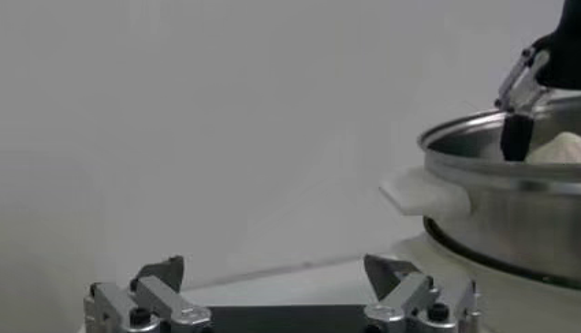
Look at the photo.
Which of these two is further from the camera: the surface at x=218, y=184, the surface at x=566, y=318?
surface at x=218, y=184
Find the depth of the surface at x=200, y=103. I need it in millimeters. Number only.
648
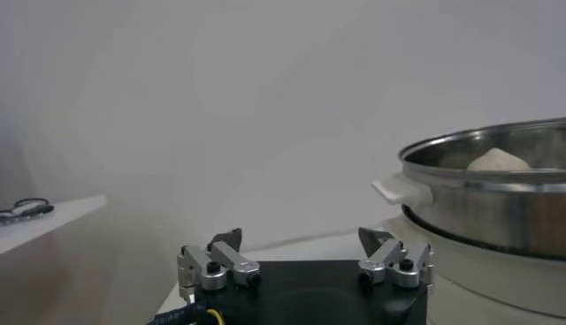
Which of these two is further from the camera: the surface at x=141, y=124, the surface at x=470, y=263?
surface at x=141, y=124
Find the depth of the surface at x=3, y=124. I need it in millimeters. Number only.
658
